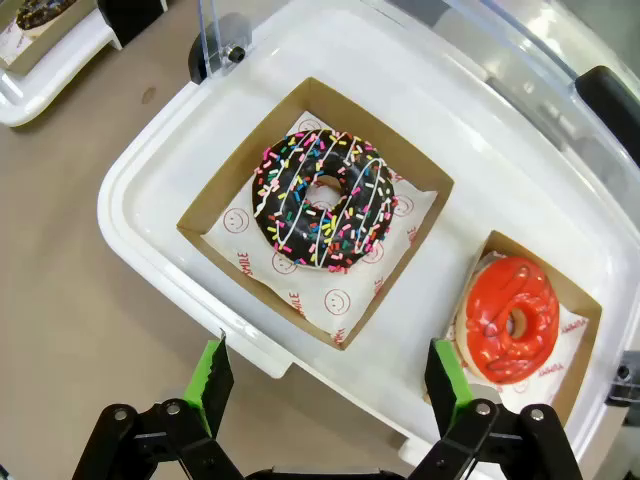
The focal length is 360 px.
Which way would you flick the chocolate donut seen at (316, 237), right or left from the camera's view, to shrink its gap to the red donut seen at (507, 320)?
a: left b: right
b

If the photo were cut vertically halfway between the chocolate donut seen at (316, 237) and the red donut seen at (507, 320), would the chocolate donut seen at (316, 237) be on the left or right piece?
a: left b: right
a

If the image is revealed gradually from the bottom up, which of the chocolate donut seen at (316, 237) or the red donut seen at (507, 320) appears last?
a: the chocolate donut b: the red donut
a

